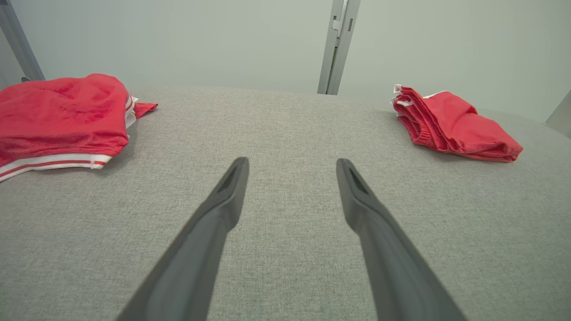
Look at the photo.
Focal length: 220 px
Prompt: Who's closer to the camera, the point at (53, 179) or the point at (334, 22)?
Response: point at (53, 179)

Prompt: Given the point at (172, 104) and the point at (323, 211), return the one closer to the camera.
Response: point at (323, 211)

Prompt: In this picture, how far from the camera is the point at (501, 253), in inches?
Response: 8.0

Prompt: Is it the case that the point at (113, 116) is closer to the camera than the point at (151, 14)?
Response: Yes

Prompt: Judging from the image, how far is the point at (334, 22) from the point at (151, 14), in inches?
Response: 21.7

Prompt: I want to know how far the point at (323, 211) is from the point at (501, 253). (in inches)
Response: 7.0

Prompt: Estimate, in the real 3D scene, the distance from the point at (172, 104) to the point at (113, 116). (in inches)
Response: 5.3

